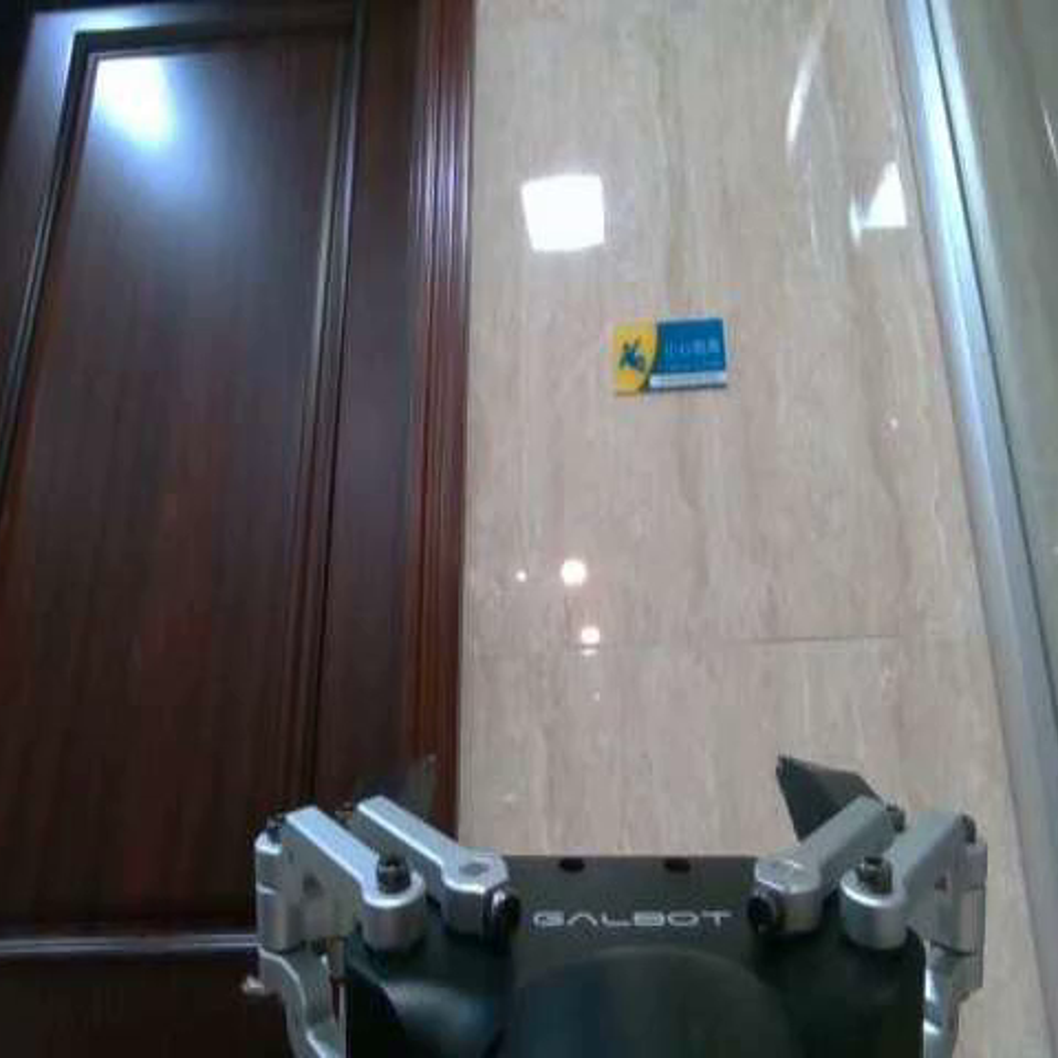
Along whichever side is longest, how long is the wall sign?

Best guess, 4.6 in.

